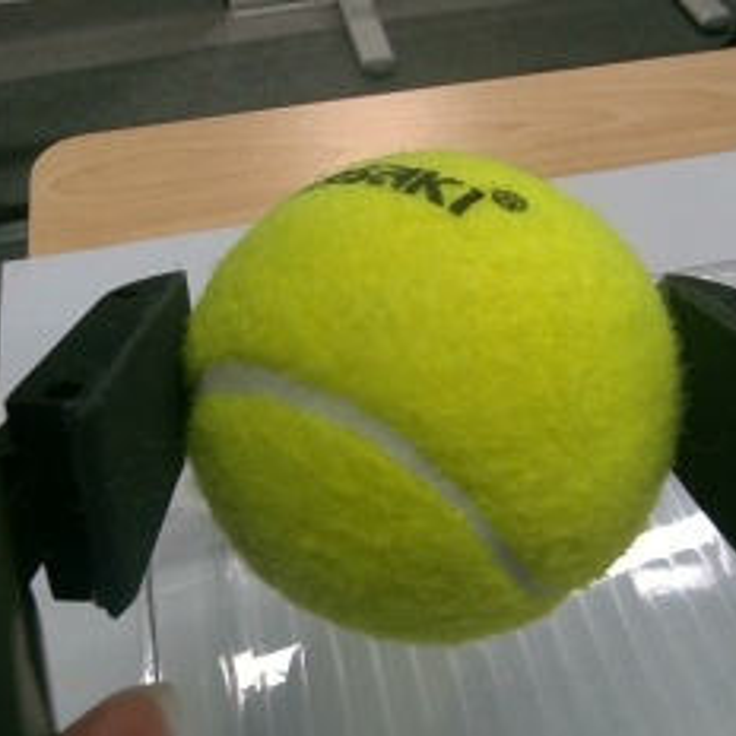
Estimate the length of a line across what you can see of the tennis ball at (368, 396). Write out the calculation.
Physical size ~ 6.5 cm
Opposite edges: (195, 396), (677, 396)
Size in the image = 677 - 195 = 482 px
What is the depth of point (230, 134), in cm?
34.2
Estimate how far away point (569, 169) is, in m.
0.333
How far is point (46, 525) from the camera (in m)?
0.080
